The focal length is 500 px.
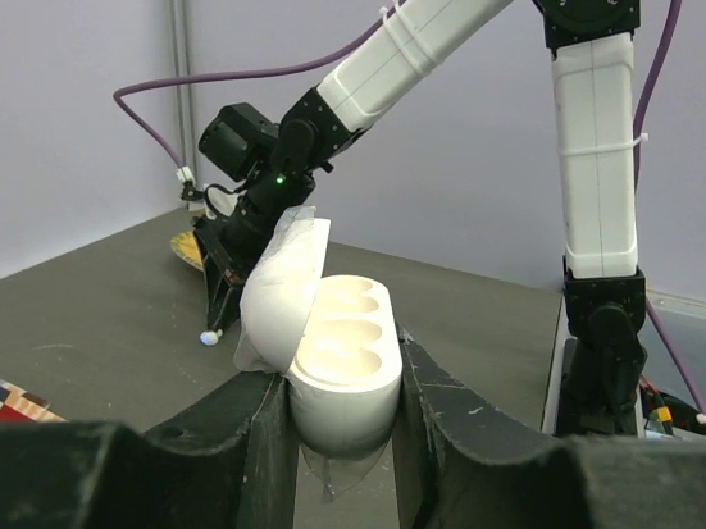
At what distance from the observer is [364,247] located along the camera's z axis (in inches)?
35.81

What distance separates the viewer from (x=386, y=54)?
0.425m

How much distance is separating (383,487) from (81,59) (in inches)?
29.50

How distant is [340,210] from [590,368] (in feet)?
1.760

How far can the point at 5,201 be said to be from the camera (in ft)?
2.261

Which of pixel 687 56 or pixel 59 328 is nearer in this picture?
pixel 59 328

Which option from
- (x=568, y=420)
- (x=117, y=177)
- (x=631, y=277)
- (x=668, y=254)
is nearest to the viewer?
(x=631, y=277)

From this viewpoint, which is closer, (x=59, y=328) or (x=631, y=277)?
(x=631, y=277)

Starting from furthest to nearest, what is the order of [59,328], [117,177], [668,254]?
[117,177] > [668,254] > [59,328]

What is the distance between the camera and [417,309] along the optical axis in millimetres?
666

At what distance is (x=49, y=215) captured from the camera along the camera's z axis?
0.755 m

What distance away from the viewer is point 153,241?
0.820 meters

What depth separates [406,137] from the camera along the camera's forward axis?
0.810 m

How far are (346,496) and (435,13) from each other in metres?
0.389

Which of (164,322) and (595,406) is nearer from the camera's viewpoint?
(595,406)

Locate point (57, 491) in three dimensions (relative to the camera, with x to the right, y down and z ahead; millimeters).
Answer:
(-19, 14, 31)

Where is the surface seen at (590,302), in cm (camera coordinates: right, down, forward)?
(20.7, 3.4, 44.0)

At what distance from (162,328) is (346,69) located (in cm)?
36.3

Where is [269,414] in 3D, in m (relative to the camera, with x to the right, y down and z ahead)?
(-0.014, 0.025, 0.083)

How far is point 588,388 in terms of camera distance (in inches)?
18.84

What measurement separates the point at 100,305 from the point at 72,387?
0.165m

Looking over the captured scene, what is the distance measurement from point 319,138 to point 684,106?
50.1 centimetres

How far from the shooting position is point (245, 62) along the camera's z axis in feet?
2.888
